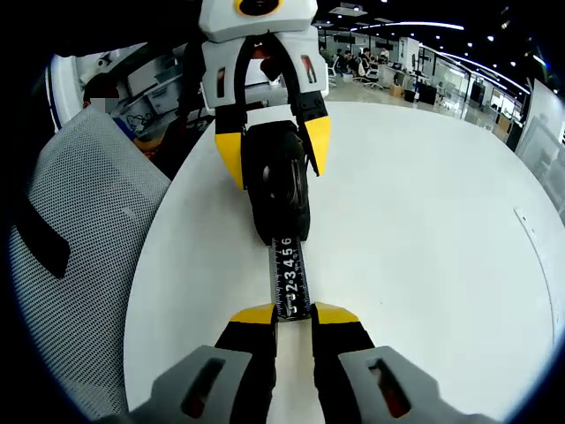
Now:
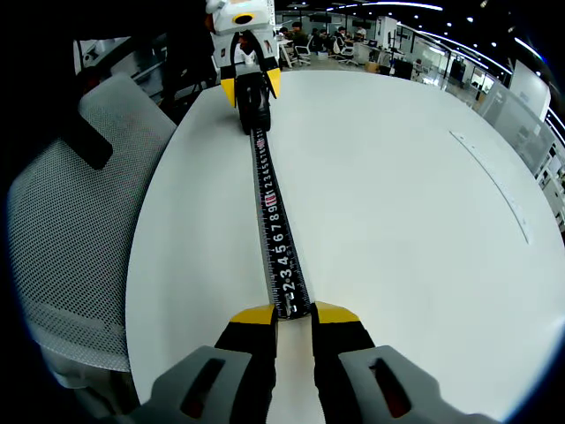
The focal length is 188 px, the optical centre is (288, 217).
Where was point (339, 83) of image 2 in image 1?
[390, 126]
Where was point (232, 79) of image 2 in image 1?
[237, 133]
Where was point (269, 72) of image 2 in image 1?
[309, 125]
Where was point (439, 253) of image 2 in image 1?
out of view
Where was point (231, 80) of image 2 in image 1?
[236, 136]
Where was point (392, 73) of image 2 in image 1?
[417, 98]
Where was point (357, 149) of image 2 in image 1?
[435, 291]
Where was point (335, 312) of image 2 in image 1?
on the gripper
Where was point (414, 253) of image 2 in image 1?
out of view
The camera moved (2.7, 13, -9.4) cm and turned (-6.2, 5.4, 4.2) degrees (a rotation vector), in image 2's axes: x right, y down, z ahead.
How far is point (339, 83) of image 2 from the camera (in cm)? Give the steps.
Match in image 1: (390, 126)
Lens distortion: too large to triangulate
Depth by eye ≈ 40.3 cm
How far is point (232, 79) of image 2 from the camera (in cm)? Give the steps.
Match in image 1: (237, 133)
Lens distortion: too large to triangulate
Depth by eye ≈ 20.9 cm
